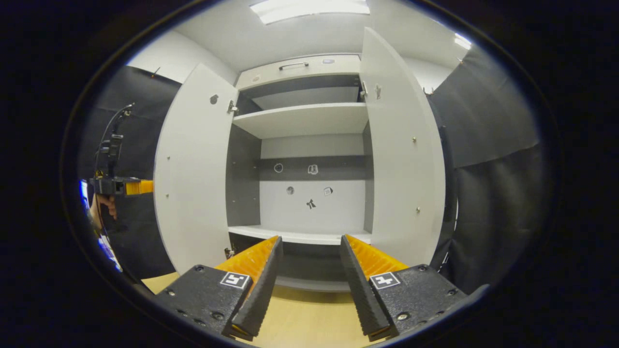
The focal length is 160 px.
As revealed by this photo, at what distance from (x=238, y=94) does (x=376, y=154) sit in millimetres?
612

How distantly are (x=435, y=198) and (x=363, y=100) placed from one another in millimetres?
468

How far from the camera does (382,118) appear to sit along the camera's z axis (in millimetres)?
292

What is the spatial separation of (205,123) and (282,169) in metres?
0.465

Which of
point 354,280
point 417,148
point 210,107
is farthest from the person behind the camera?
point 210,107

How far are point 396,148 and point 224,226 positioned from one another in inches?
23.56

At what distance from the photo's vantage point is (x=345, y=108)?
17.47 inches

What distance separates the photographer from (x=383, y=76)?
0.724 feet

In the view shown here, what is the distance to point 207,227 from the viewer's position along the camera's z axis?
1.338 ft

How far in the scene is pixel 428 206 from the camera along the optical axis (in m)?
0.135

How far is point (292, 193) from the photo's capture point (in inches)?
30.12

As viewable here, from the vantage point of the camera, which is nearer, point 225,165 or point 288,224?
point 225,165

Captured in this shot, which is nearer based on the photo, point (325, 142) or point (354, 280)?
point (354, 280)

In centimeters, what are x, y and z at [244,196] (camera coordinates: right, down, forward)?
(-29.8, 9.6, 65.1)

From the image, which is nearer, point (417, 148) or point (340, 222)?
point (417, 148)

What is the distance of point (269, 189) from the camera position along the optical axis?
0.787m

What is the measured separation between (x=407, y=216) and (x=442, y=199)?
0.082 m

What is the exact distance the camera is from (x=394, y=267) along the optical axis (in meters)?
0.080

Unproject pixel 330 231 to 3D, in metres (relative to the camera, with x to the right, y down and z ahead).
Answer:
(0.096, 0.297, 0.713)

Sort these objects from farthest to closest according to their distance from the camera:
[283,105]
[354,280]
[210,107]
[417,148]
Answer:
[283,105] > [210,107] > [417,148] > [354,280]

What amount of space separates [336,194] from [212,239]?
0.576m

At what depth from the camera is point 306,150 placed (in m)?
0.762

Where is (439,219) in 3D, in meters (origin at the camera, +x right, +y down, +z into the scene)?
(0.136, 0.050, 0.115)
